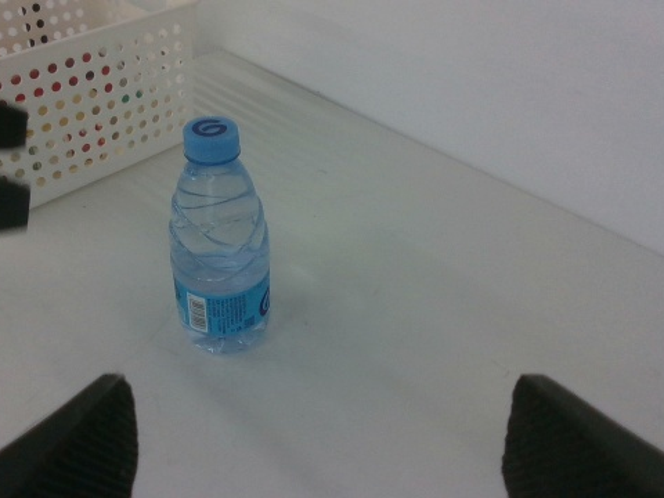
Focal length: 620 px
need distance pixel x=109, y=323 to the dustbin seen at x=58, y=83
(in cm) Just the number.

20.0

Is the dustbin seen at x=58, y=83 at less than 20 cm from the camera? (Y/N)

N

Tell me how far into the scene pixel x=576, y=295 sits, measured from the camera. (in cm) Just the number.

51.6

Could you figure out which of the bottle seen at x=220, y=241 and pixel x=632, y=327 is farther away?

pixel x=632, y=327

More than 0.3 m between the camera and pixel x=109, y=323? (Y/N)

Y

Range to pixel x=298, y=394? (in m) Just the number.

0.410

